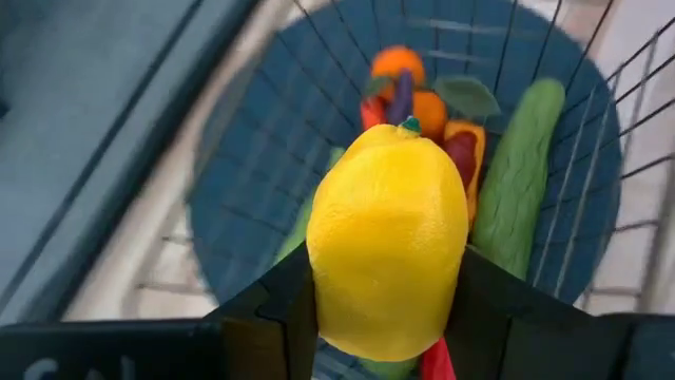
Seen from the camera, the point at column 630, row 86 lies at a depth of 264 mm.
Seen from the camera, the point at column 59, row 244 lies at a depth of 373 mm.
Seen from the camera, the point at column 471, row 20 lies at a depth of 320 mm.
